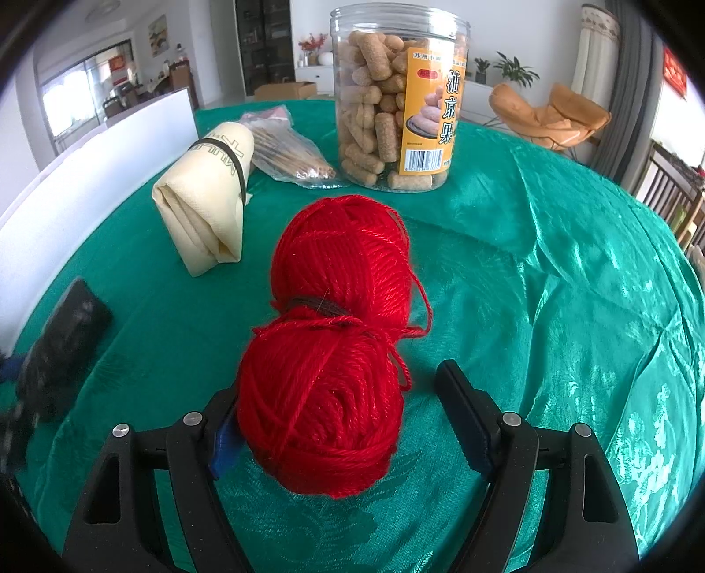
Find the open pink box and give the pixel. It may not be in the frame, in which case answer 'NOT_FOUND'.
NOT_FOUND
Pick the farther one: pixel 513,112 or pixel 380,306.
pixel 513,112
